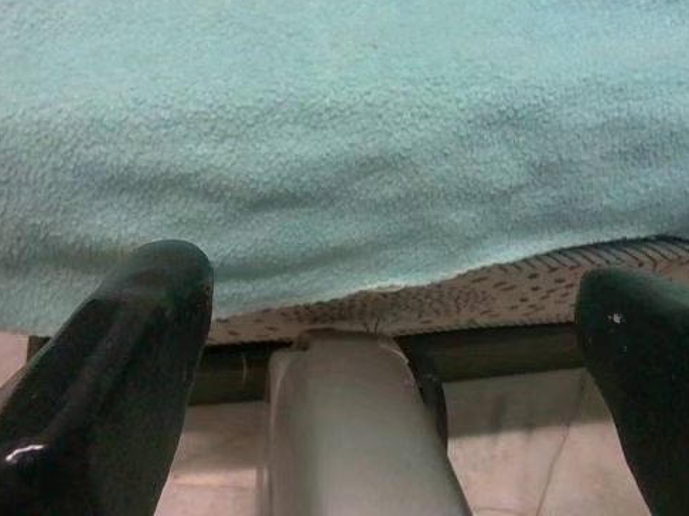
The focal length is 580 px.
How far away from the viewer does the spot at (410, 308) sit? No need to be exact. I'd estimate 31 centimeters.
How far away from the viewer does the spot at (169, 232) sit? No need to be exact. I'd estimate 17 centimeters.
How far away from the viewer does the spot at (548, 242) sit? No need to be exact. I'd estimate 20 centimeters.
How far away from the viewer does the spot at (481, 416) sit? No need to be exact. I'd estimate 59 centimeters.
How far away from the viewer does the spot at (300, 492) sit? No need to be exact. I'd estimate 19 centimeters.
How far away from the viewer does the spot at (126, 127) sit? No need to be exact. I'd estimate 16 centimeters.
